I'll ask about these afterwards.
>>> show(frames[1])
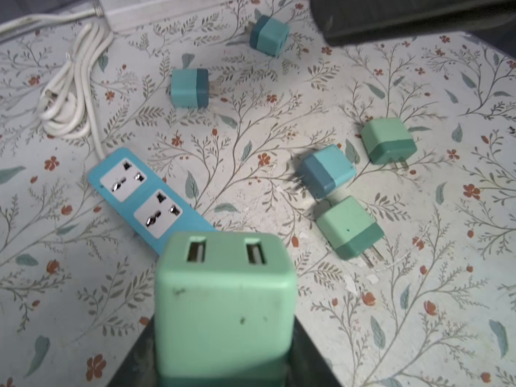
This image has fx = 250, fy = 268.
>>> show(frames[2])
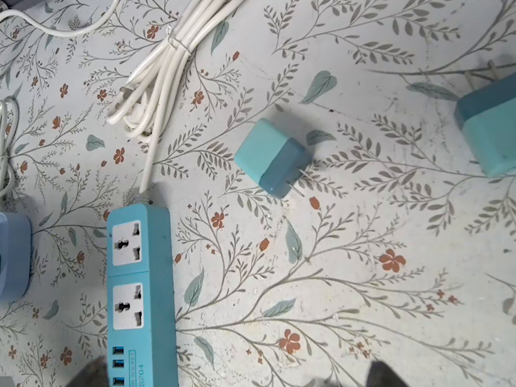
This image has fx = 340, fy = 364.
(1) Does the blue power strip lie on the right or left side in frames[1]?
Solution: left
